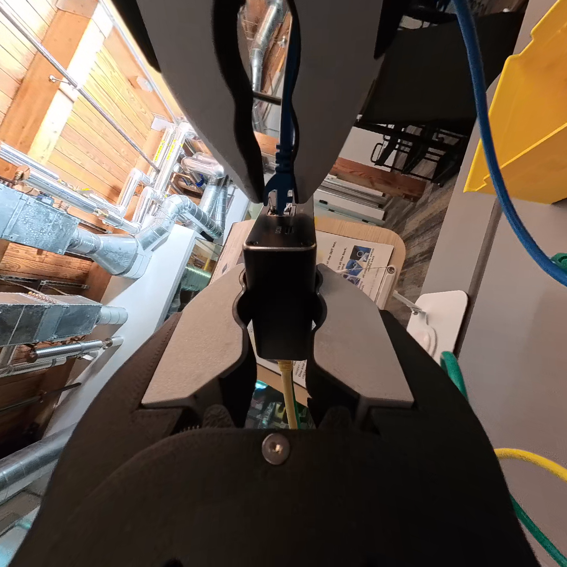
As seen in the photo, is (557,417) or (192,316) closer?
(192,316)

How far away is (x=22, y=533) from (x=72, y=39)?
14.037 ft

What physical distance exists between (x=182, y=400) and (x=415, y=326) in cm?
55.0

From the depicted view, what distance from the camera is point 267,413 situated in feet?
15.74

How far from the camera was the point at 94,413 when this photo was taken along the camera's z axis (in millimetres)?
60

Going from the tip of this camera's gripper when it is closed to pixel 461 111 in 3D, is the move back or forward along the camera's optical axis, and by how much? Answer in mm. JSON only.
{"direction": "forward", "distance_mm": 576}

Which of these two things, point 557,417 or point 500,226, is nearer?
point 557,417

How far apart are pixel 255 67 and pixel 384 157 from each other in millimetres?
2833

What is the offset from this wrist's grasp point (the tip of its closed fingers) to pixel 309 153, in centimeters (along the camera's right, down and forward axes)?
(1.0, -4.0, -5.4)

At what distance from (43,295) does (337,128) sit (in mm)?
2669

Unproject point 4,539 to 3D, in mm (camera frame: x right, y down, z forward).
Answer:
(-2499, 2300, 2133)

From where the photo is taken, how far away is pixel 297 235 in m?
0.09

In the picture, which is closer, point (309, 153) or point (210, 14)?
point (210, 14)

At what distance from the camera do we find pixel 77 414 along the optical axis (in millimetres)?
2688

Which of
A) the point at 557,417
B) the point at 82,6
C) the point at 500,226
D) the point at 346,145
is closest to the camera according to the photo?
the point at 557,417

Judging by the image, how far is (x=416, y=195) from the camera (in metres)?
2.78

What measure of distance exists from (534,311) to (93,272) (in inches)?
144.67

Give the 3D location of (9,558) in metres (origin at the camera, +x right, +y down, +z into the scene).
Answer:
(-2.346, 2.354, 2.033)

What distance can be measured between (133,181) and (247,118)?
311.2cm

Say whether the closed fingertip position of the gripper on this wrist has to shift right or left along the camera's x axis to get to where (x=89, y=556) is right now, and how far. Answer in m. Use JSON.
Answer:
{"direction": "left", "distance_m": 0.030}

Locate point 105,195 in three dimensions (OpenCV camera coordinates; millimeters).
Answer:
(-2049, -1017, 2744)

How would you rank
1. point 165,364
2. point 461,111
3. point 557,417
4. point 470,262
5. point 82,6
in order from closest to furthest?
point 165,364, point 557,417, point 470,262, point 461,111, point 82,6

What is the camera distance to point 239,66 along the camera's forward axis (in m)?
0.08

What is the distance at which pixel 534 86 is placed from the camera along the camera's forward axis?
328 millimetres

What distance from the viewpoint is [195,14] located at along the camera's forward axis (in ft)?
0.21

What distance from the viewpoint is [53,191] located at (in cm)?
163.0

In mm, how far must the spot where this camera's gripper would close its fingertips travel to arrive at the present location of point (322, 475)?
109
